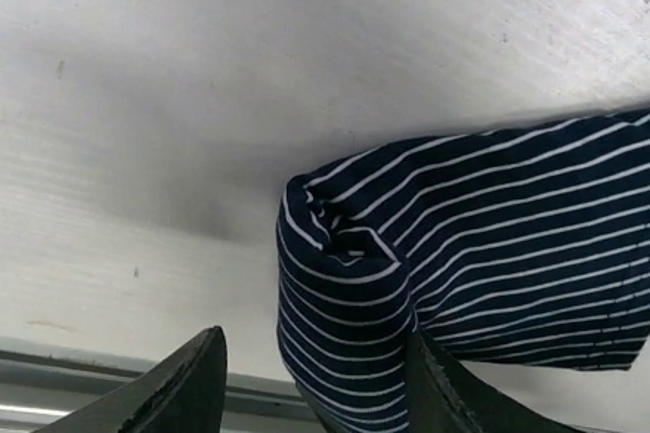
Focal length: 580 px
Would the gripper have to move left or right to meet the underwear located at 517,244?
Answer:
right
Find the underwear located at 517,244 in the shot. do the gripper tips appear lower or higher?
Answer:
lower
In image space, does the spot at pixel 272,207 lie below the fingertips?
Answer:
no
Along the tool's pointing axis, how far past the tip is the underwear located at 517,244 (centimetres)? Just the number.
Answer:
4.1
